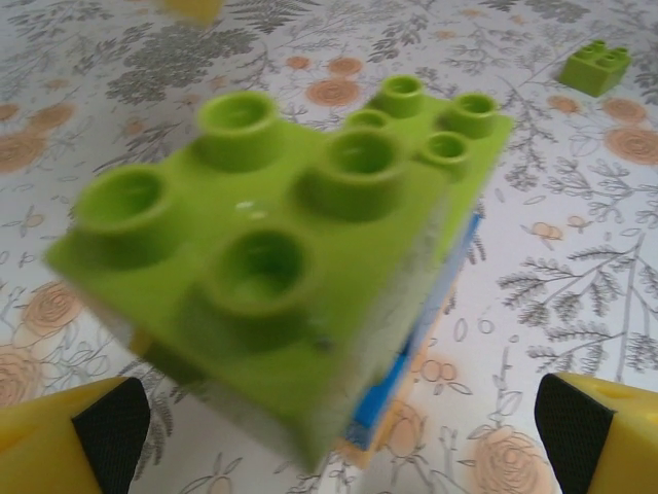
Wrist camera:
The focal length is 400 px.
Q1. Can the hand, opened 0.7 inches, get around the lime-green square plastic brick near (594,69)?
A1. no

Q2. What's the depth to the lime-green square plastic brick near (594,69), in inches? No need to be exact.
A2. 11

